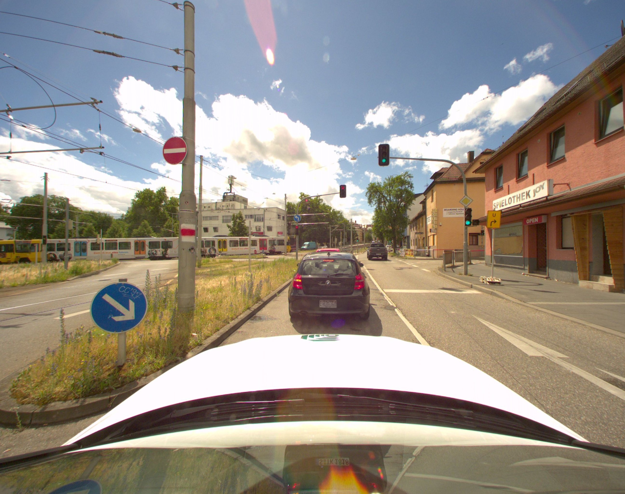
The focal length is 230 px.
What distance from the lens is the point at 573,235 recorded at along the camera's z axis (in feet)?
26.8

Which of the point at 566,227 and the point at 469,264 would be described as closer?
the point at 566,227

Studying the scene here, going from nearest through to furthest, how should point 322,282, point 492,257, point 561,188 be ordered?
1. point 322,282
2. point 561,188
3. point 492,257

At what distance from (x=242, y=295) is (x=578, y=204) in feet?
37.8

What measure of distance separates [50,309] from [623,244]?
1602 cm

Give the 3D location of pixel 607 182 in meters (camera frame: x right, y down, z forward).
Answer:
(8.46, -1.80, 6.80)

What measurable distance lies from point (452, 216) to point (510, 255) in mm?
14583

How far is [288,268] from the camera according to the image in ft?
43.3

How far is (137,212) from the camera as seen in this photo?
6934cm

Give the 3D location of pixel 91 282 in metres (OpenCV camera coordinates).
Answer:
(-10.36, 1.69, 10.76)

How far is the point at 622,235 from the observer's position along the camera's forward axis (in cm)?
689

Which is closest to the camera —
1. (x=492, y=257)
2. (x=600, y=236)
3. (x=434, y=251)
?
(x=600, y=236)

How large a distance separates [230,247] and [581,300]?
4032 centimetres

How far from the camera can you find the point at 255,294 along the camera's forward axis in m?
6.24

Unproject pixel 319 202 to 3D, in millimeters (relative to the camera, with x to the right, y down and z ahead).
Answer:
(935, -13598, 75797)

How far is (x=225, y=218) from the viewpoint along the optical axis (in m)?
73.8

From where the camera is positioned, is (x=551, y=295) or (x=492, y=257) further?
(x=492, y=257)

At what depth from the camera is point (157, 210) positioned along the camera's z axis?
7057 centimetres

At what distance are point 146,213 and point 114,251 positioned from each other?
128 feet

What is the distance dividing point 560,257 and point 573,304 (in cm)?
502

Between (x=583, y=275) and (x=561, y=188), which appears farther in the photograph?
(x=561, y=188)

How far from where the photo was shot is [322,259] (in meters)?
4.72

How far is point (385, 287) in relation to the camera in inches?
340
